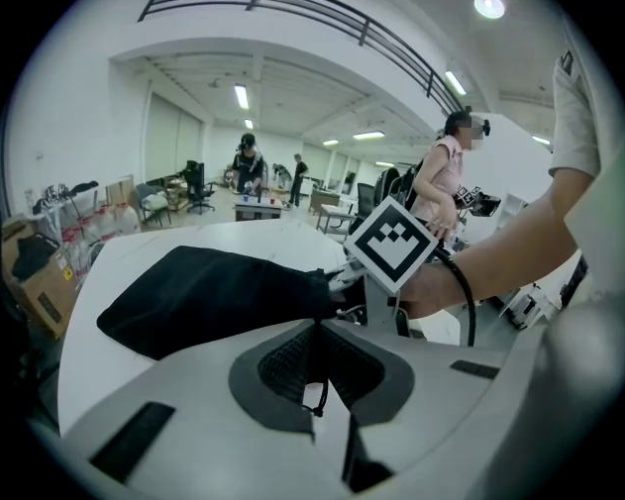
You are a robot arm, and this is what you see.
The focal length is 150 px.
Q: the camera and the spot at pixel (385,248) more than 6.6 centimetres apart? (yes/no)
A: yes
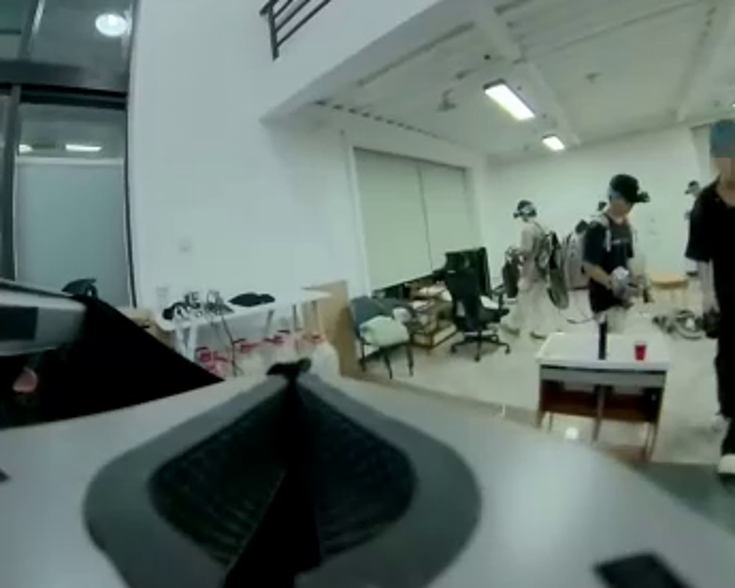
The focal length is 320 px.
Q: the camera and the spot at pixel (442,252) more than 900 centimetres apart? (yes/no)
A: no
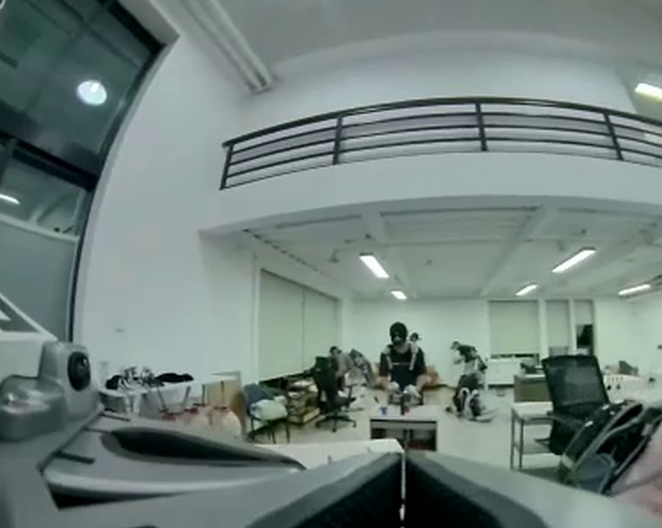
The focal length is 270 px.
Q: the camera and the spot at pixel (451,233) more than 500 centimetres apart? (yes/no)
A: no
